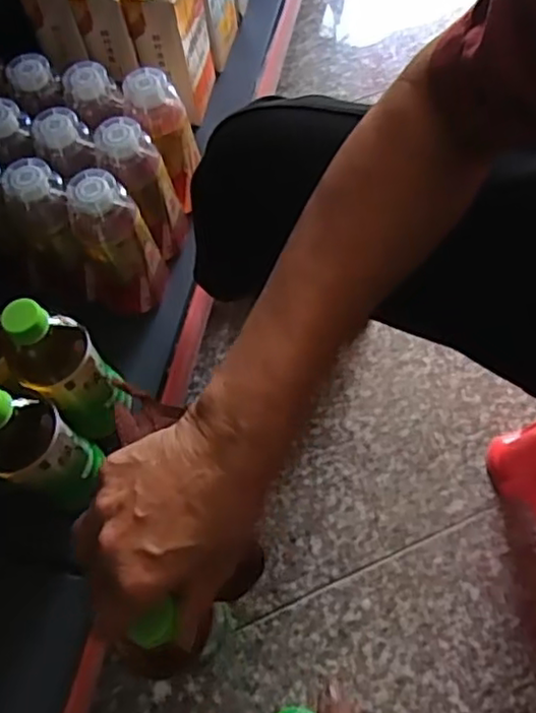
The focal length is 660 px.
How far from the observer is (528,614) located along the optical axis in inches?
29.66

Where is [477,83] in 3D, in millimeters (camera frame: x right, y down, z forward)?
(98, -128, 289)

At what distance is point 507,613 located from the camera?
756 millimetres

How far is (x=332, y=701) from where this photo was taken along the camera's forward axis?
1.325 feet

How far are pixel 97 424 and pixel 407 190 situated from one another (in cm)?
45.4

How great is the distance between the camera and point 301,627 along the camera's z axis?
0.759m

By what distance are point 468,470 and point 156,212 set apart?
46.9 cm

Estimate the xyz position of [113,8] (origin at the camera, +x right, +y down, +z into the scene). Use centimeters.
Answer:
(-17.7, -40.0, 69.2)

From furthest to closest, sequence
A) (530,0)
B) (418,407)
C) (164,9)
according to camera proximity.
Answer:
(418,407)
(164,9)
(530,0)

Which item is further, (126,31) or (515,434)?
(515,434)

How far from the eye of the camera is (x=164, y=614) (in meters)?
0.374

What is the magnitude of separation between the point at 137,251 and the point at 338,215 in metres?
0.348

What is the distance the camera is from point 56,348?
1.809 feet

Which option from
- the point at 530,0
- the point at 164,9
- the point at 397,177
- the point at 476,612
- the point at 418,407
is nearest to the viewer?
the point at 530,0

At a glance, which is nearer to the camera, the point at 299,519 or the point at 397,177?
the point at 397,177

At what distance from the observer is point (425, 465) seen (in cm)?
81.2

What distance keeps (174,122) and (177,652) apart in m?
0.494

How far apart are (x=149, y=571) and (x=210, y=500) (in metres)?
0.043

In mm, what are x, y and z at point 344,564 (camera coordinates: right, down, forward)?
(84, 219, 780)

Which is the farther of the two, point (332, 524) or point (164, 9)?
point (332, 524)

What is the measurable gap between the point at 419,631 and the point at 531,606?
0.122 meters

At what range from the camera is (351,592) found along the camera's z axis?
2.527 feet

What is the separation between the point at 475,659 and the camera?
29.20 inches
